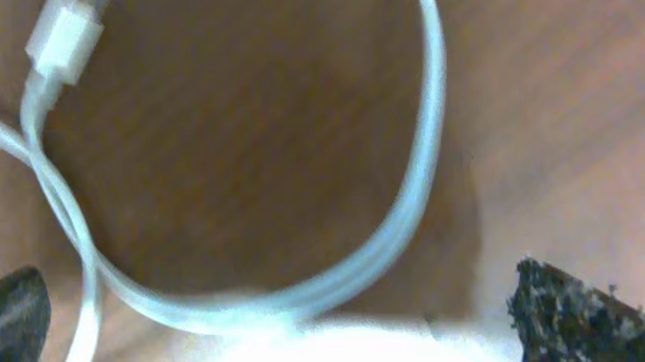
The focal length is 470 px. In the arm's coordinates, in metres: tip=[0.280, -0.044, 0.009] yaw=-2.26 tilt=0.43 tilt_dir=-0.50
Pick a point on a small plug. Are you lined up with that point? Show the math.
Small plug: at (65, 22)
Where the gripper would land: (280, 291)
Offset right in the picture: about -0.051 m
Offset up in the picture: about 0.065 m
Picture right, in the arm's axes = (cos(yaw), sin(yaw)) = (cos(-2.26), sin(-2.26)) = (-0.636, -0.772)
Picture up, in the arm's axes = (-sin(yaw), cos(yaw)) = (0.772, -0.636)
Move = offset right * picture right + offset up * picture up = -0.051 * (-0.636, -0.772) + 0.065 * (0.772, -0.636) = (0.083, -0.002) m
Goal = tip + move = (0.280, -0.044) + (0.083, -0.002) = (0.363, -0.046) m
Length of the move = sqrt(0.083^2 + (-0.002)^2) = 0.083 m
Lined up (within 0.02 m)? 0.083 >= 0.02, so no
